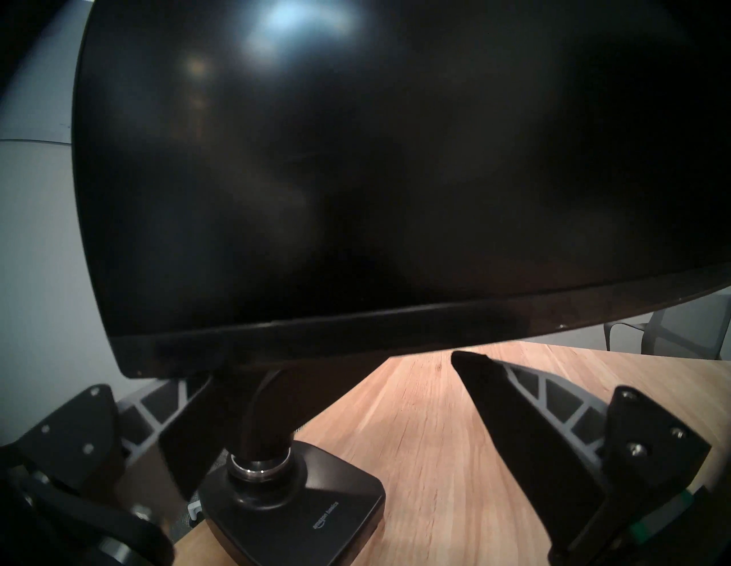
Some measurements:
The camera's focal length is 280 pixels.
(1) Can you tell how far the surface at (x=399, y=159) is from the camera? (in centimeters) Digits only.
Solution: 6.5
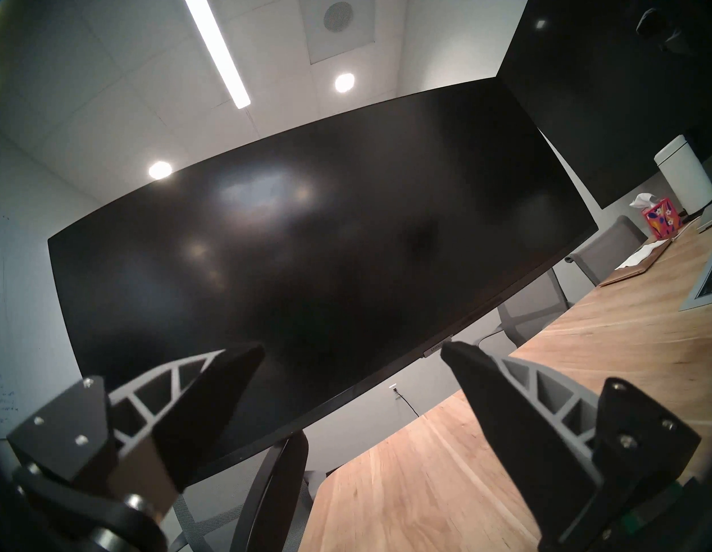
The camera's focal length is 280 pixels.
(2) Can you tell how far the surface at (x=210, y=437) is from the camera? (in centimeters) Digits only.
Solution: 7.8
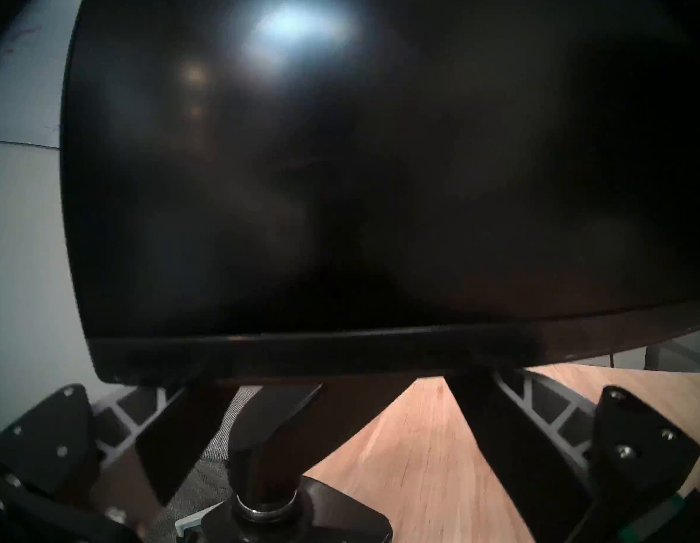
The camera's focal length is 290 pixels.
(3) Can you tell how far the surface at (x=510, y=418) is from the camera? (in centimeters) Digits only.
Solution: 6.8
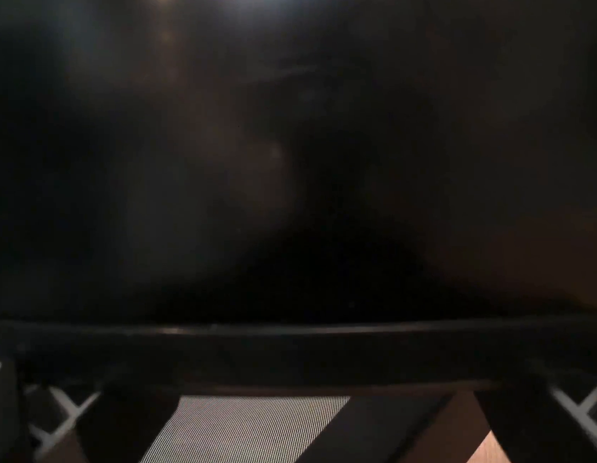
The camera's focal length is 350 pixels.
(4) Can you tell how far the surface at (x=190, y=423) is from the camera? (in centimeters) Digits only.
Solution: 66.6
